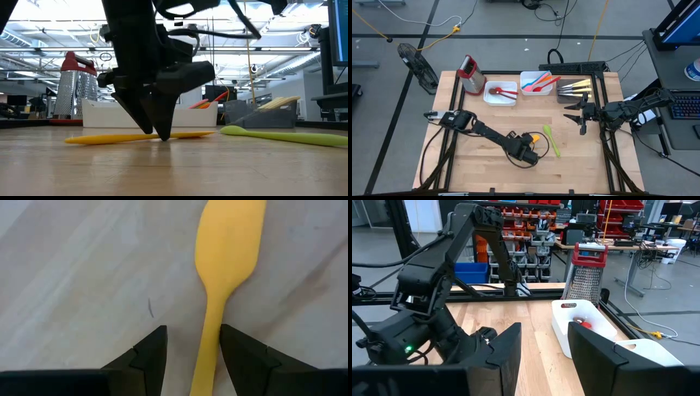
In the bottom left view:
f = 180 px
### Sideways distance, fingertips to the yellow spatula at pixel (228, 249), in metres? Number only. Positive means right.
+0.019

